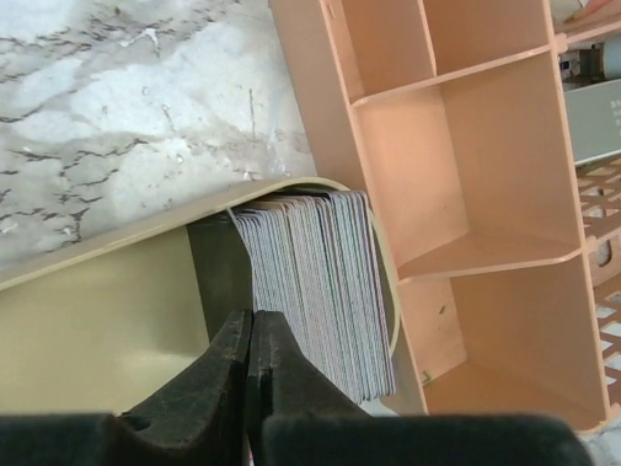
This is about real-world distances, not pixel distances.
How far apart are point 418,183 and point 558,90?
0.242ft

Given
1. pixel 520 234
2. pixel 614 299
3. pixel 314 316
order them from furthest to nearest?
pixel 614 299
pixel 520 234
pixel 314 316

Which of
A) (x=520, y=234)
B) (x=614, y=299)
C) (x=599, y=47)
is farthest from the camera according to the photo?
(x=614, y=299)

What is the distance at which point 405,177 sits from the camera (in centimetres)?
25.4

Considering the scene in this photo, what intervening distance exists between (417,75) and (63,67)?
0.459 feet

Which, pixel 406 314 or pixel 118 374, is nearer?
pixel 118 374

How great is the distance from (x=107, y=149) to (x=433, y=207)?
0.151 m

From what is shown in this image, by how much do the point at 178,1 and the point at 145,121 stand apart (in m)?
0.052

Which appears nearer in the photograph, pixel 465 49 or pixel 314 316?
pixel 314 316

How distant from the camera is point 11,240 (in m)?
0.203

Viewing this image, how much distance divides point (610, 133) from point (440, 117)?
0.078 metres

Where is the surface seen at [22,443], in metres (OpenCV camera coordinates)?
(-0.018, 0.013, 0.031)

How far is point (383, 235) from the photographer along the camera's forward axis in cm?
23.0

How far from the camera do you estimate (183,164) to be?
0.758ft

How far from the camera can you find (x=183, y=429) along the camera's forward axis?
0.069 m

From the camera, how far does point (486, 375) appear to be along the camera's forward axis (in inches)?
11.49

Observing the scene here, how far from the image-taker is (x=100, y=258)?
0.215m

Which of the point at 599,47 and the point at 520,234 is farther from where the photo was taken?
the point at 599,47

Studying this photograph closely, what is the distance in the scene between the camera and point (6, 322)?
0.200 m

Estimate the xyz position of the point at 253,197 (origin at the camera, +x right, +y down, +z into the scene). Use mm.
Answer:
(-21, -13, 199)

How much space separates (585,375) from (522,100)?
0.406ft

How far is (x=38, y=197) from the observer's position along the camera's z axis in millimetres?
206

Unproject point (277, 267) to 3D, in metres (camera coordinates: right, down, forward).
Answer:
(-0.012, 0.013, 0.192)
